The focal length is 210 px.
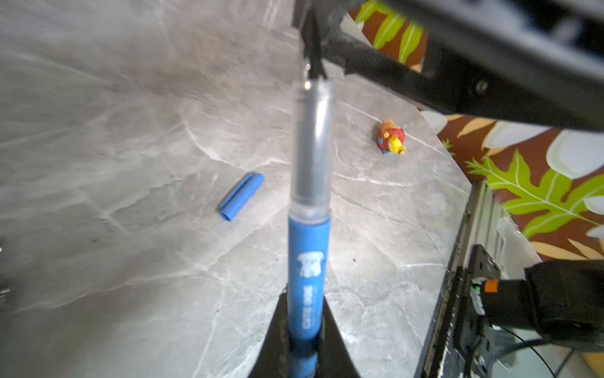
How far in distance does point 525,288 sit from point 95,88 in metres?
0.550

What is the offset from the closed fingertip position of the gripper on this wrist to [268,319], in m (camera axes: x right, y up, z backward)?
(-0.029, -0.065, -0.103)

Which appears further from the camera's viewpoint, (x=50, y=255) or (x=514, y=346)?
(x=514, y=346)

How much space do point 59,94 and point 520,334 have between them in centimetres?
65.8

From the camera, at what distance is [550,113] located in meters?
0.068

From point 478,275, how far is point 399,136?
26.1 centimetres

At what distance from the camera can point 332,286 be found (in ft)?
0.783

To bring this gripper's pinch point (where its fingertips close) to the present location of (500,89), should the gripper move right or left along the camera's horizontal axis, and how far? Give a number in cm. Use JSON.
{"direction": "right", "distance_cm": 7.7}

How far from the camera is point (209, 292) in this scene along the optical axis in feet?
0.597

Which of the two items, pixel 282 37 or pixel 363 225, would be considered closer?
pixel 363 225

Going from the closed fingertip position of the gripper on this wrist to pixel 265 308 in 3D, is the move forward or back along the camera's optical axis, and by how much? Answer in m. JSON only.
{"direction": "forward", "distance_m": 0.104}

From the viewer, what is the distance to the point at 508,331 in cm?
34.3

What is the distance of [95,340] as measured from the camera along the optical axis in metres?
0.143

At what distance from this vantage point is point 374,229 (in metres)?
0.299

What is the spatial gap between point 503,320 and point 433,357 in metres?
0.123

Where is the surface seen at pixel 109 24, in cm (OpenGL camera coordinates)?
(-19.9, 15.7, -21.9)

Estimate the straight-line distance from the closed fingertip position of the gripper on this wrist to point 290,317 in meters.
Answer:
0.031

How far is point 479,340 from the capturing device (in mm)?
308

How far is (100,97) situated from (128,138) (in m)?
0.043

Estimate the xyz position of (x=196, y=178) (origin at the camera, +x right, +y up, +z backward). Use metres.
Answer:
(-0.103, 0.007, -0.209)

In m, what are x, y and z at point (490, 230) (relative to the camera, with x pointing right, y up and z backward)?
(0.411, -0.088, -0.459)

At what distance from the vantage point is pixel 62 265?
14.7 cm

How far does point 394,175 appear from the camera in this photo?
365mm

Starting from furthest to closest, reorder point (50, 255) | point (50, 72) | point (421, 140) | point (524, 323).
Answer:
point (421, 140) > point (524, 323) > point (50, 72) > point (50, 255)

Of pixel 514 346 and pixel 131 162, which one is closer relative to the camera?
pixel 131 162

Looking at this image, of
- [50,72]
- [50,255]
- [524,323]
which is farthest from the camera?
[524,323]

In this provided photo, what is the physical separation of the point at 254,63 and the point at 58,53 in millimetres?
192
